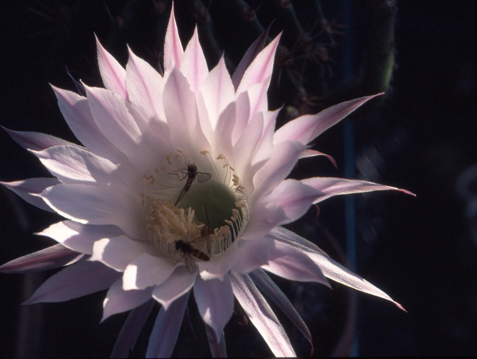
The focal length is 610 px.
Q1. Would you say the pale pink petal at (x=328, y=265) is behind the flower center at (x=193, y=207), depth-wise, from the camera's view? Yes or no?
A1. no

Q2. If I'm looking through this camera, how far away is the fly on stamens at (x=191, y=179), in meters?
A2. It's about 0.144 m away.

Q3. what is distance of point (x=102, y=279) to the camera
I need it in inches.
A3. I'd estimate 4.8 in.

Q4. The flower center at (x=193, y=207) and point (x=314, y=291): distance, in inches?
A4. About 1.9 in.

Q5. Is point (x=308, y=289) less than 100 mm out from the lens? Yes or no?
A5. no

